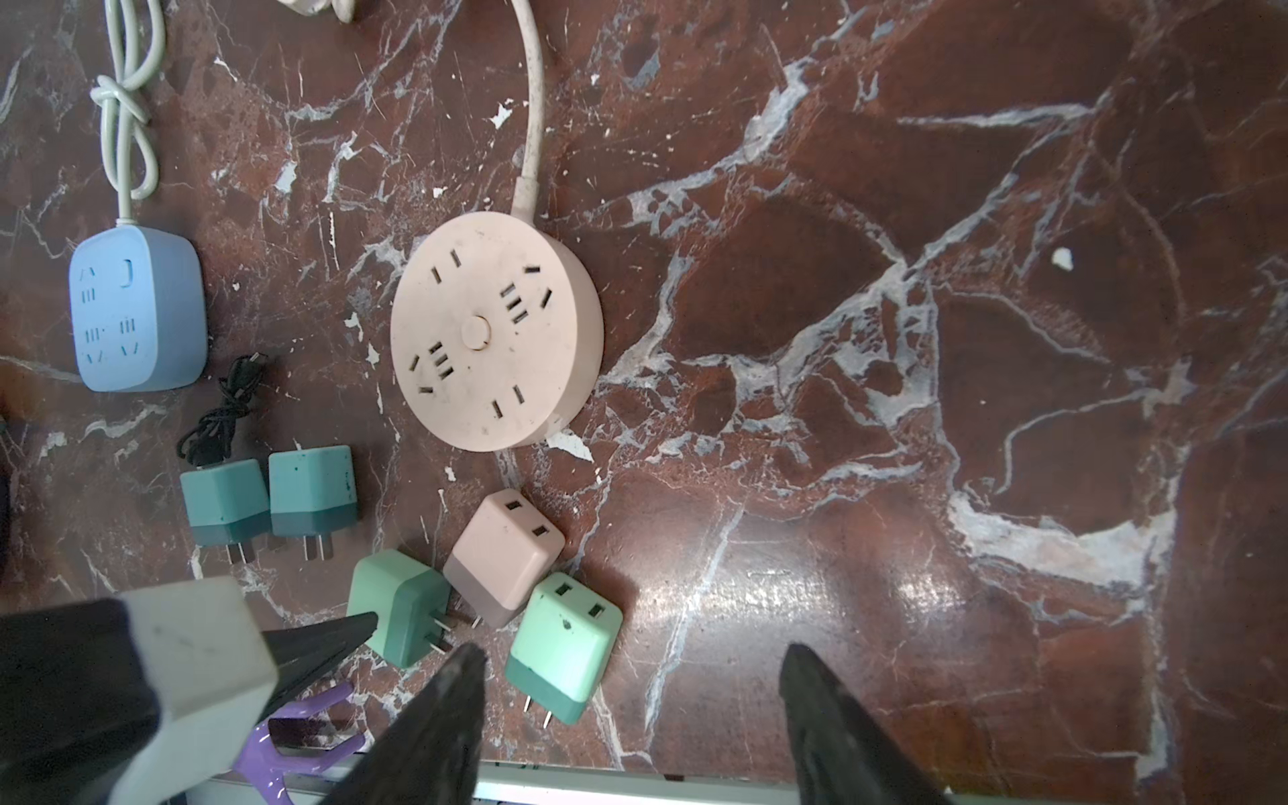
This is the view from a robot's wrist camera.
> Edge to edge, how wide is the light green plug?
4.2 cm.
> Camera distance of the light green plug?
19.9 cm.
> Compute the depth of the round pink power strip in camera coordinates.
20.1 cm.
